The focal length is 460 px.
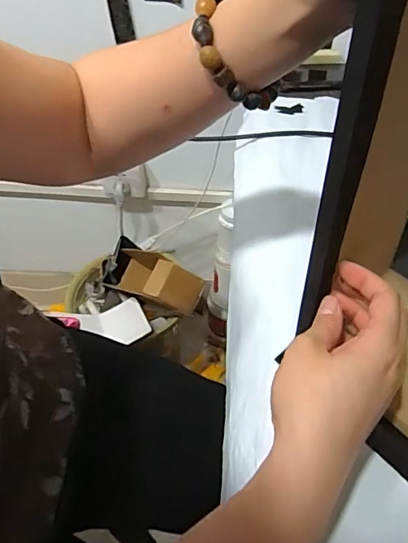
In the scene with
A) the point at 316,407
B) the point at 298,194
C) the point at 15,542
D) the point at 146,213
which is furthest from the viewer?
the point at 146,213

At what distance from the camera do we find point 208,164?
97.3 centimetres

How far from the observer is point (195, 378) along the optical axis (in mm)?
585

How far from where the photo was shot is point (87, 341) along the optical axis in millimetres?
589

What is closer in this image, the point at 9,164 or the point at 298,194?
the point at 9,164

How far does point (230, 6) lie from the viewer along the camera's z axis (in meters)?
0.276

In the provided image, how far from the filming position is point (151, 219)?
1.109 metres

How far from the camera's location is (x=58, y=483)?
15.59 inches

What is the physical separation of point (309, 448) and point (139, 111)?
241 mm

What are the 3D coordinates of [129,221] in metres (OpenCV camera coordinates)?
(-0.178, -0.131, 1.150)

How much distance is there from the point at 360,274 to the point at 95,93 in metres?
0.233

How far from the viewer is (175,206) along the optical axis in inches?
41.78

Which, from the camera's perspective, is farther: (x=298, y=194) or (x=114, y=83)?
(x=298, y=194)

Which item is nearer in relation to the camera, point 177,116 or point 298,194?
point 177,116

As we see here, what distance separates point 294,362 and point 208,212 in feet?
2.589

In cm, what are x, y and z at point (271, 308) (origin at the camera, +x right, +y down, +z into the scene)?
(6.4, 3.1, 42.6)

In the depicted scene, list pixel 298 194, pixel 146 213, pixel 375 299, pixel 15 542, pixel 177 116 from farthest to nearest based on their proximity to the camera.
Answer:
pixel 146 213 > pixel 298 194 > pixel 15 542 > pixel 177 116 > pixel 375 299

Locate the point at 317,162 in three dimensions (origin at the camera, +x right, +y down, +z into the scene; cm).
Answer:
(15.9, -15.3, 61.2)

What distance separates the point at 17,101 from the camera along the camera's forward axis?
0.942 feet

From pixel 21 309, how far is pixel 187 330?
78.2 cm

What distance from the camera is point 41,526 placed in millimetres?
373

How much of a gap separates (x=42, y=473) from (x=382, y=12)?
0.396 meters

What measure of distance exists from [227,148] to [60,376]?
0.629 meters
